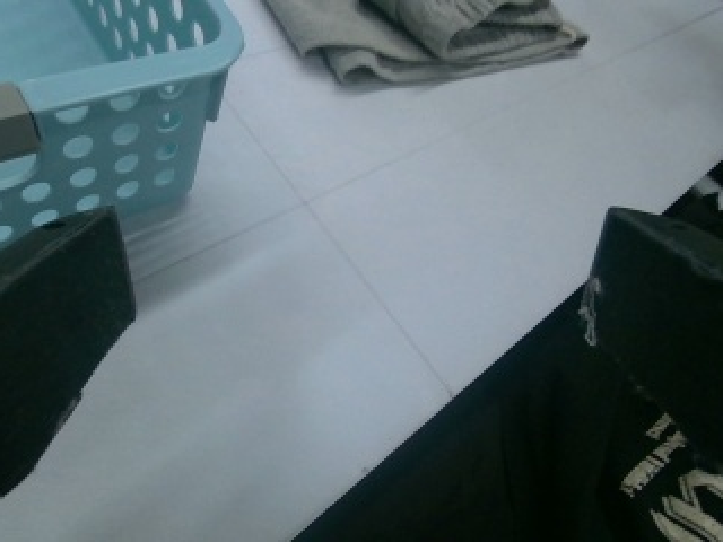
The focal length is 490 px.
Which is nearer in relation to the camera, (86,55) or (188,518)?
(188,518)

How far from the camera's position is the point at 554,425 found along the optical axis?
23.6 cm

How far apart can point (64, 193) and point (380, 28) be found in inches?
8.43

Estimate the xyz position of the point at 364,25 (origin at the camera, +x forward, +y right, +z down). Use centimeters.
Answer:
(28.4, 0.1, -14.2)

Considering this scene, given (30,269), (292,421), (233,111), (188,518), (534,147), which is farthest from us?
(534,147)

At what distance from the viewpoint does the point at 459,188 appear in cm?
26.9

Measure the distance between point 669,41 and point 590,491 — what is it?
402 mm

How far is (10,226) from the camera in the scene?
0.147m

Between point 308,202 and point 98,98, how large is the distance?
0.393 ft

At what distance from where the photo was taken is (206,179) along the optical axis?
214 millimetres

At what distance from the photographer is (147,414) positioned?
0.161 m

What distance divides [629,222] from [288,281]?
5.63 inches

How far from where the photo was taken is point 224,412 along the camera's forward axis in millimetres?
171

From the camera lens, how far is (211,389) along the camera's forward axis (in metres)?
0.173

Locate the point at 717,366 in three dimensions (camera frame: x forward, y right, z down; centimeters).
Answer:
(7.0, 4.8, 1.3)

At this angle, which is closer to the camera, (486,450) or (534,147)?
(486,450)

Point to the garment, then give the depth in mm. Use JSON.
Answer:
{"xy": [430, 32], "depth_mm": 283}

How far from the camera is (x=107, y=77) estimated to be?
0.119m
